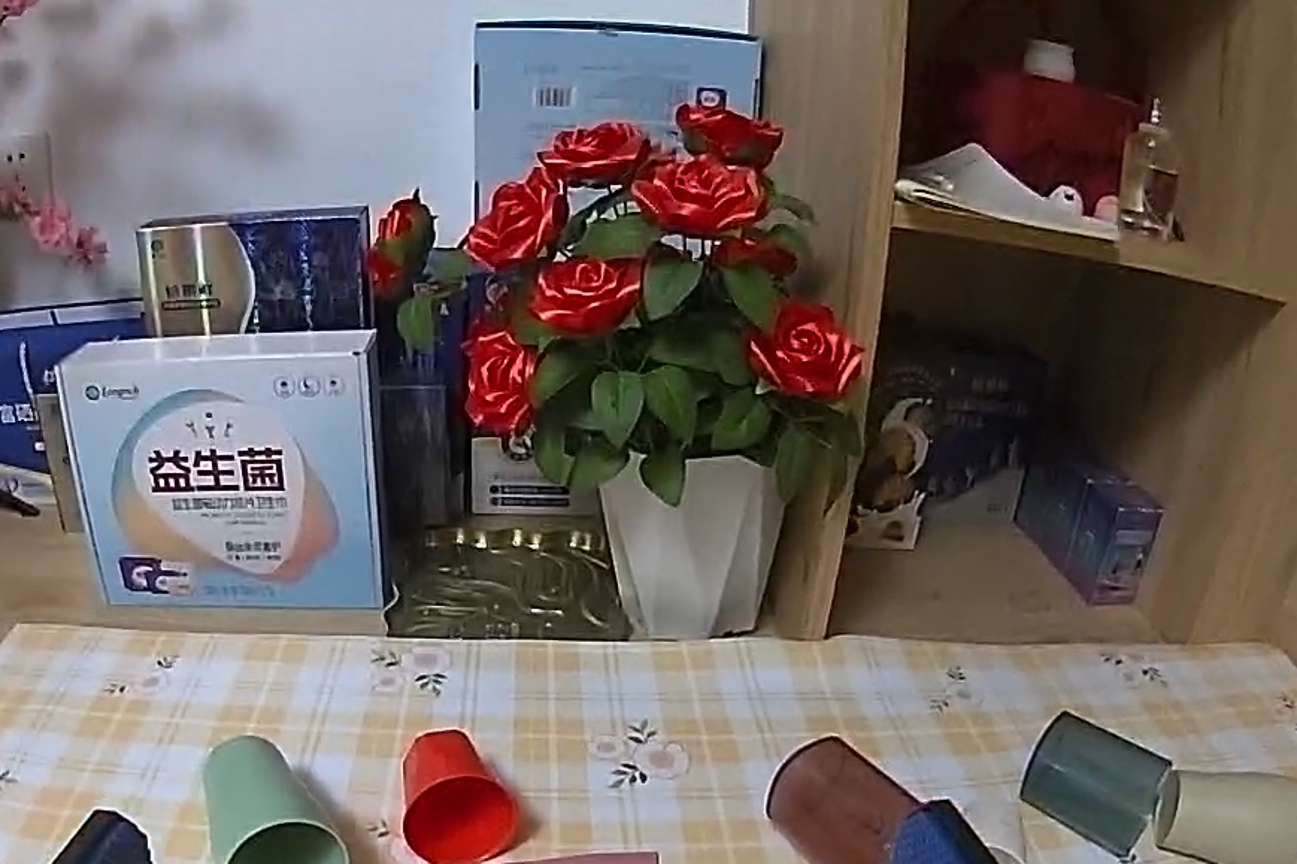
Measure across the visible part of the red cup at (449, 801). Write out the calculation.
Real span: about 6.3 cm
Opposite edges: (404, 835), (490, 772)
Span in pixels = sqrt((490 - 404)^2 + (835 - 772)^2) = 107 px
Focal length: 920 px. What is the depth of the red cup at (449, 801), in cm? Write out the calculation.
Depth = focal length * real span / span in pixels = 920 * 6.3 / 107 = 54.2 cm
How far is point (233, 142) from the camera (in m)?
0.876
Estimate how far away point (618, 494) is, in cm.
69.7
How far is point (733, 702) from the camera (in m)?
0.653
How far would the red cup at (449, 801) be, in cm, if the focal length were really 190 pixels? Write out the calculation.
Depth = focal length * real span / span in pixels = 190 * 6.3 / 107 = 11.2 cm
